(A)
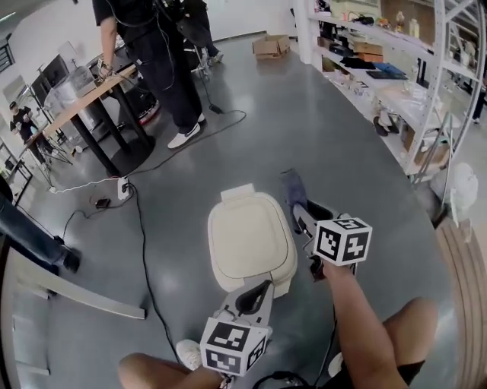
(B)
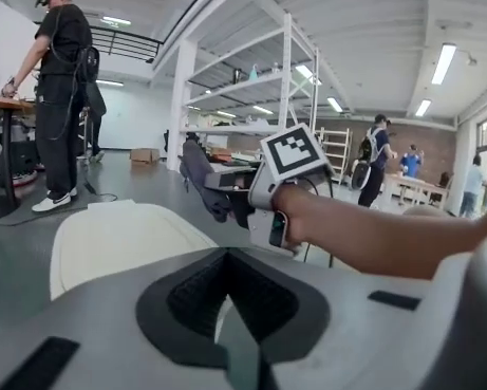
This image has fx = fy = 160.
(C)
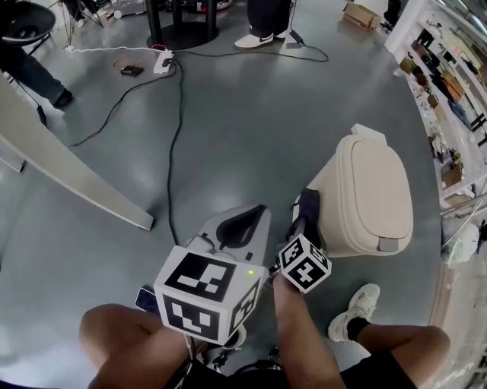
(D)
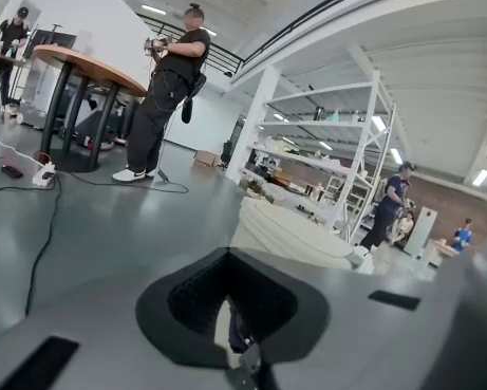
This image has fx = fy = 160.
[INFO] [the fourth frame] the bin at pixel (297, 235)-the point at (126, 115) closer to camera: the bin at pixel (297, 235)
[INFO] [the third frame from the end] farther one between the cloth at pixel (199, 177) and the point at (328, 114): the point at (328, 114)
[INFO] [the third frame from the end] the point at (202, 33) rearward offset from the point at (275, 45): 0.62 m
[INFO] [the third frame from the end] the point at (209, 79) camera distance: 2.04 m
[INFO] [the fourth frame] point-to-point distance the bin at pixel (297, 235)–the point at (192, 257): 0.61 m
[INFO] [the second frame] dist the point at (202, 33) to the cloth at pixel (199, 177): 2.96 m
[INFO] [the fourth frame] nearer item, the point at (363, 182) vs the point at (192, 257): the point at (192, 257)
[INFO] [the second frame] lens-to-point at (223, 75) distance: 1.87 m
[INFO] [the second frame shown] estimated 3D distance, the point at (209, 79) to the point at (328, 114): 5.24 m
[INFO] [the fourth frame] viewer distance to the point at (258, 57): 2.78 m
